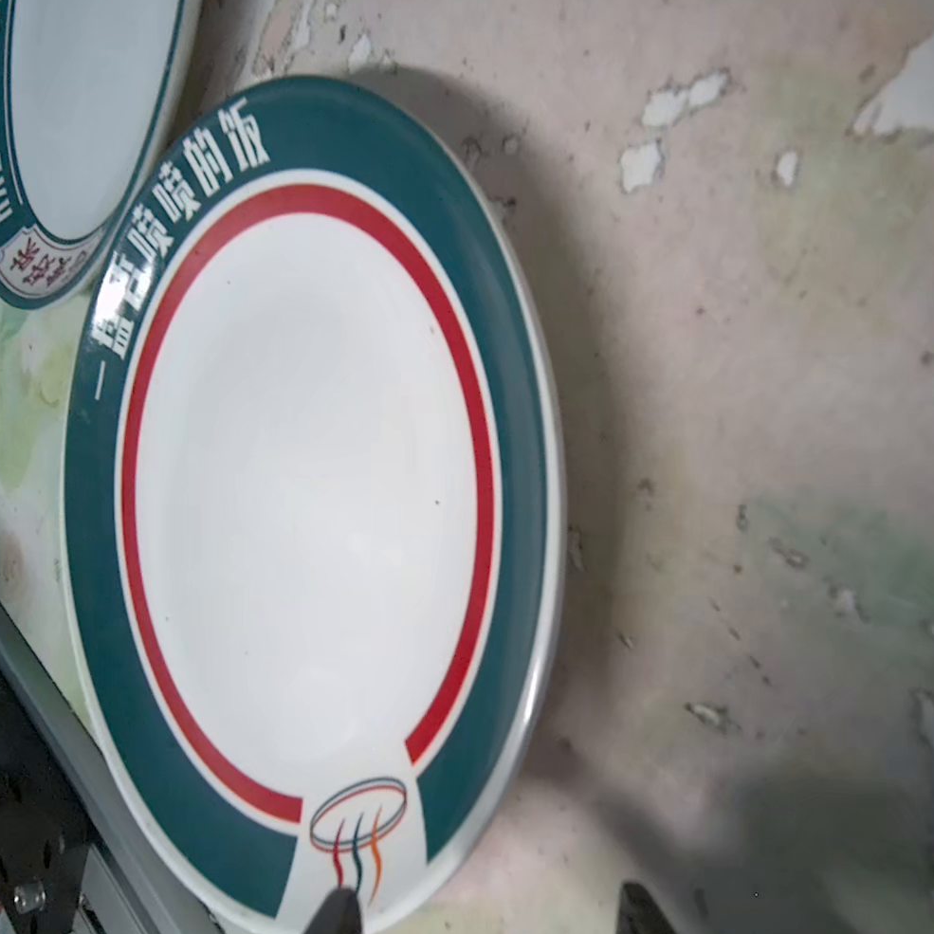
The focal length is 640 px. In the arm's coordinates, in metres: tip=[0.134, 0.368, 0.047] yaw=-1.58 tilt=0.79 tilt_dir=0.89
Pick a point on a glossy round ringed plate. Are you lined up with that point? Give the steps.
Glossy round ringed plate: pixel (311, 491)
Where the gripper would land, going straight down: (470, 918)
Offset right in the image ≈ -0.072 m
Offset up in the image ≈ 0.064 m
Image right, in the arm's axes = (cos(yaw), sin(yaw)) = (cos(-1.58), sin(-1.58)) = (-0.009, -1.000)
Image up, in the arm's axes = (-sin(yaw), cos(yaw)) = (1.000, -0.009)
Move = offset right × image right + offset up × image up = -0.072 × (-0.009, -1.000) + 0.064 × (1.000, -0.009) = (0.065, 0.071) m
New position = tip + move = (0.134, 0.368) + (0.065, 0.071) = (0.199, 0.439) m
Length of the move = √(0.065² + 0.071²) = 0.096 m
Lined up (within 0.02 m)? 0.096 ≥ 0.02, so no
